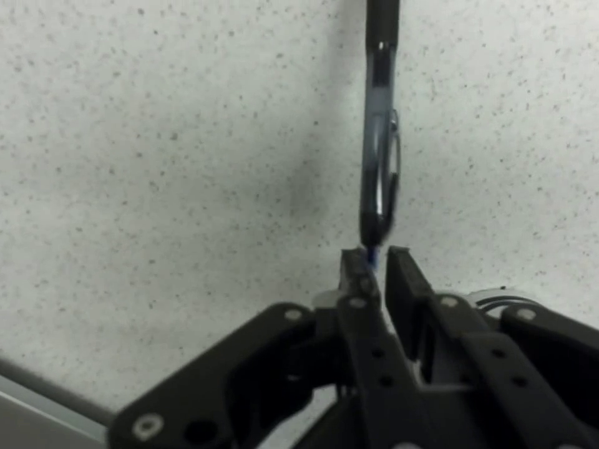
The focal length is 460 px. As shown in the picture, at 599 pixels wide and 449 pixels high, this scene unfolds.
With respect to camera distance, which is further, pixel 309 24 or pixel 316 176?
pixel 316 176

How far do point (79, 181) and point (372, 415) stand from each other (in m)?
0.17

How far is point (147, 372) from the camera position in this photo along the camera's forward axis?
239 millimetres

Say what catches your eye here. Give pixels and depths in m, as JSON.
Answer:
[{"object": "pen", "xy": [380, 156], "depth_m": 0.164}]

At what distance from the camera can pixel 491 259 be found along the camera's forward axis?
0.23 meters

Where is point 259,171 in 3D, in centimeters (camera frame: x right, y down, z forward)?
(-1.8, -2.4, 20.2)

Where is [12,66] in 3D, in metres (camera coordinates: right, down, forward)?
(-0.110, -0.061, 0.174)

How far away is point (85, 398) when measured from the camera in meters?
0.24

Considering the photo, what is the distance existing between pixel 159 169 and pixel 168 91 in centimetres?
3.4

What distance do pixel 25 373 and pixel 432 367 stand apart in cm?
20.7

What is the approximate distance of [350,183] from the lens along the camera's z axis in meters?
0.21

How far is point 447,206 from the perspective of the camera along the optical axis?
0.721 feet

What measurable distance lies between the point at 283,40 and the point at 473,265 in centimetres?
14.4

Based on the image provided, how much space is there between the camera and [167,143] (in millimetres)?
193

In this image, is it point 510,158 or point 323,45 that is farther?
point 510,158

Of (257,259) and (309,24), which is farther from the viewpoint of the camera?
(257,259)

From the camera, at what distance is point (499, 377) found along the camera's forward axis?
0.09m

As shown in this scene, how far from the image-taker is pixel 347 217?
21.6 centimetres
